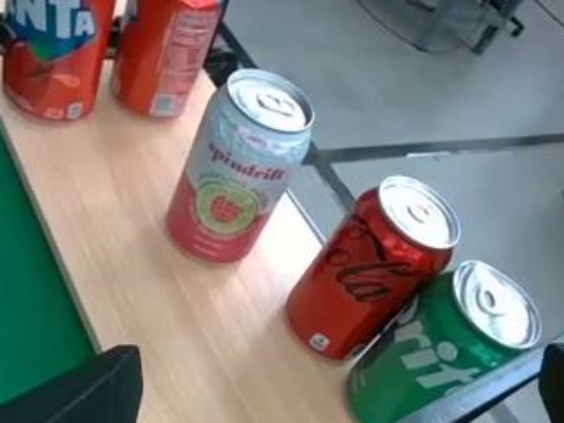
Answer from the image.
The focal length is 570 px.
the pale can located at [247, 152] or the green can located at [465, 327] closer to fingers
the green can
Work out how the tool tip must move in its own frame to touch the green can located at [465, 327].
right 0.074 m, down 0.070 m, forward 0.164 m
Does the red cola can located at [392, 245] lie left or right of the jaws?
right
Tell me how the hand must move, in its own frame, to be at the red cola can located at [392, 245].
right 0.040 m, down 0.038 m, forward 0.201 m
